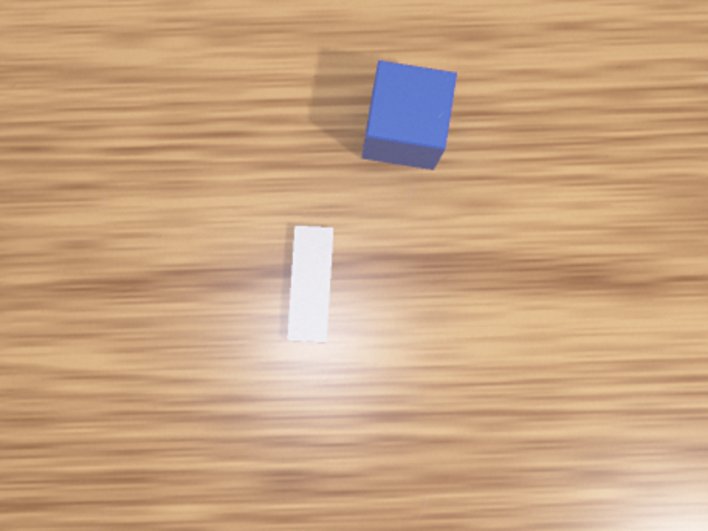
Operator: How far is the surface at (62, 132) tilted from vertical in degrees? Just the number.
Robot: 90
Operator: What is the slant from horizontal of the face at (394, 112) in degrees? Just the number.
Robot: 0
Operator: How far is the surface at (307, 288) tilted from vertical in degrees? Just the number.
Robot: 90
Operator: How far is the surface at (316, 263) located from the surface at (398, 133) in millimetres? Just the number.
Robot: 96
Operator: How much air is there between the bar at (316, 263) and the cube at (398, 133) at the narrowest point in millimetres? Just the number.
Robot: 51
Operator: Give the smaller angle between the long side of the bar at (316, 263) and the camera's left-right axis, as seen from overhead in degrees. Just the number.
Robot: 87
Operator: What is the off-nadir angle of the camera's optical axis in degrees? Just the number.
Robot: 9
